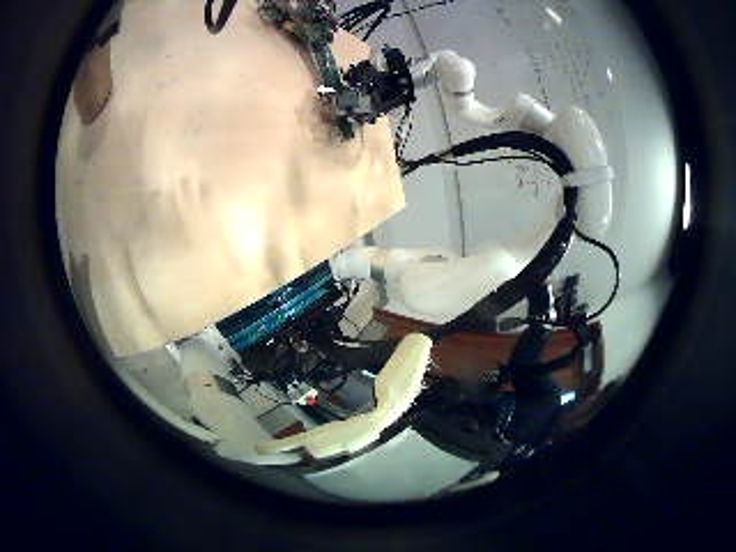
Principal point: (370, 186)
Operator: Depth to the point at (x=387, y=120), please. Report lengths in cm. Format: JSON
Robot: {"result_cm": 73.0}
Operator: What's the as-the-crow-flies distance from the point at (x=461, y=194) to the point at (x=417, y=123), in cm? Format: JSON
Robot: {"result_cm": 54.6}
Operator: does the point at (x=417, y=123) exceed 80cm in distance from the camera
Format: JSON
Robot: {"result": true}
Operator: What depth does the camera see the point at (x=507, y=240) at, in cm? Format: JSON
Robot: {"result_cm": 88.2}
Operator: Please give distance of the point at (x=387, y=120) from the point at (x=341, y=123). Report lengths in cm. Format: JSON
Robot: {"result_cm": 31.6}
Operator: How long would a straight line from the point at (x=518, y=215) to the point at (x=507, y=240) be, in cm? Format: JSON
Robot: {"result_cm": 18.0}
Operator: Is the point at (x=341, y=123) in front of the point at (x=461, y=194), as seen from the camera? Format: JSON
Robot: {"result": true}
